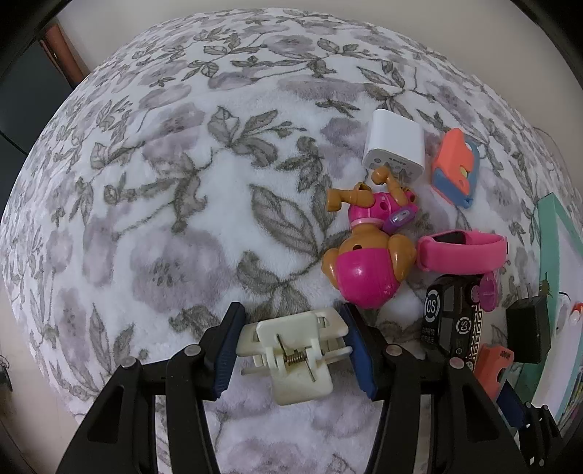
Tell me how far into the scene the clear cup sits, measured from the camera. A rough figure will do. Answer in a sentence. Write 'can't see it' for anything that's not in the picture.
can't see it
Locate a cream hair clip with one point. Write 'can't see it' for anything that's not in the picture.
(292, 350)
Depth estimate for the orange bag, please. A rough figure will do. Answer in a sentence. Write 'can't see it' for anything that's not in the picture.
can't see it
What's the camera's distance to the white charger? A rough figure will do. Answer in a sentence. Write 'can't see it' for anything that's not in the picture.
The camera sees the white charger at a depth of 5 in.
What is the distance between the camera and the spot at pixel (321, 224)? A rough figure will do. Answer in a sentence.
In this image, the depth of the spot at pixel (321, 224) is roughly 5 in.
